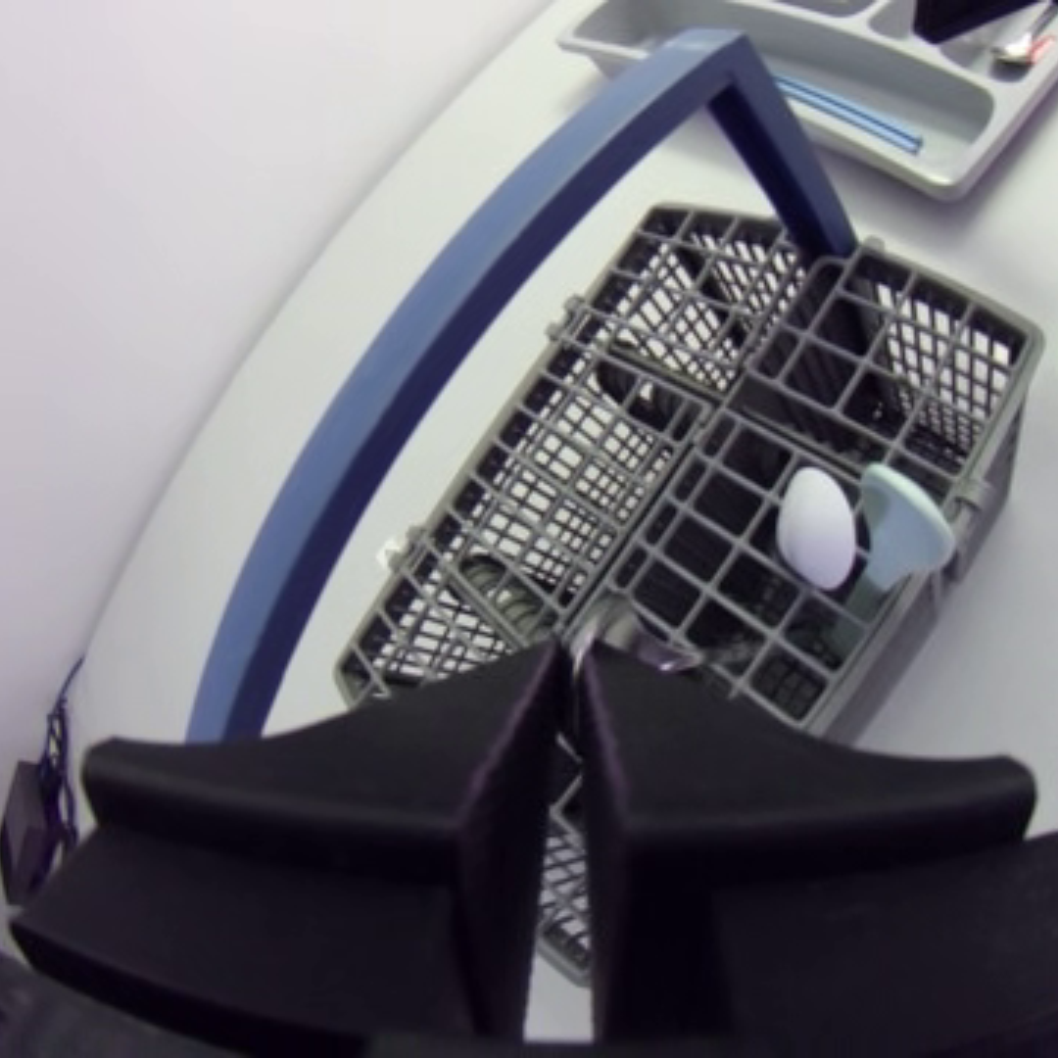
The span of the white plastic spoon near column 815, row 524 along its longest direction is 2.8 cm.
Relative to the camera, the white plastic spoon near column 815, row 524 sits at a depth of 15.0 cm.
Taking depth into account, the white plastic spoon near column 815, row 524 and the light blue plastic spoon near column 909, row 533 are 2.3 cm apart.
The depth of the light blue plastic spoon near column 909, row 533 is 13.7 cm.
